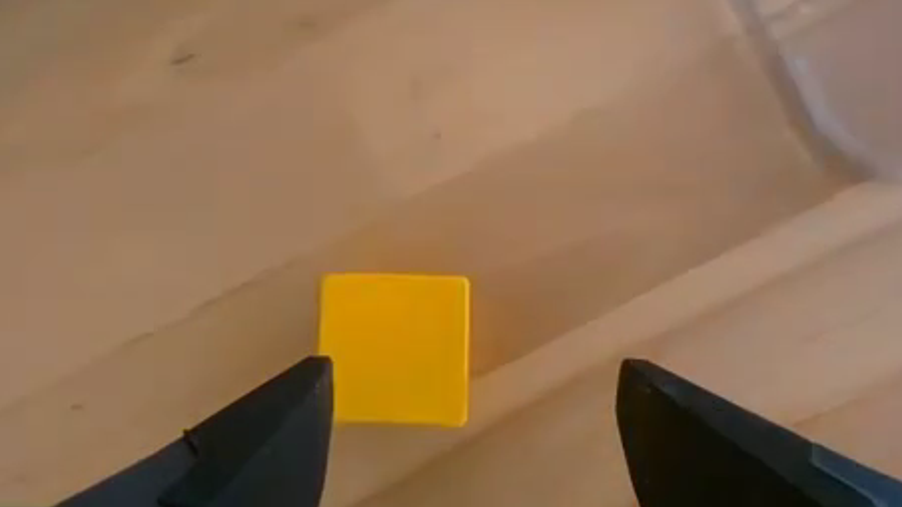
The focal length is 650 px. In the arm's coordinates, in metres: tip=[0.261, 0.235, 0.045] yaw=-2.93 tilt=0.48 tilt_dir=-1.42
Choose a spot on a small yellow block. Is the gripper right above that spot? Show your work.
Small yellow block: at (394, 316)
Spot straight below the gripper: (460, 389)
Gap right in the picture ~ -0.013 m
Gap up in the picture ~ 0.015 m
Picture right, in the arm's axes = (cos(yaw), sin(yaw)) = (cos(-2.93), sin(-2.93)) = (-0.978, -0.210)
Picture up, in the arm's axes = (-sin(yaw), cos(yaw)) = (0.210, -0.978)
Move = gap right * picture right + gap up * picture up = -0.013 * (-0.978, -0.210) + 0.015 * (0.210, -0.978) = (0.016, -0.012) m
Goal = tip + move = (0.261, 0.235) + (0.016, -0.012) = (0.277, 0.223) m
Length of the move = sqrt(0.016**2 + (-0.012)**2) = 0.02000 m
Lined up (within 0.02 m)? 0.02000 >= 0.02, so no
